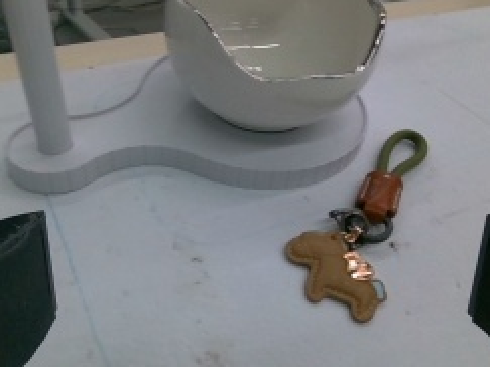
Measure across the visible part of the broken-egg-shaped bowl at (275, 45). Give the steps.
Real size ≈ 12.4 cm
Opposite edges: (168, 47), (380, 47)
Size in the image = 380 - 168 = 212 px
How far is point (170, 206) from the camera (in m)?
0.256
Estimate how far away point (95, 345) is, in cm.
19.3
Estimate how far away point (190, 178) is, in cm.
27.3
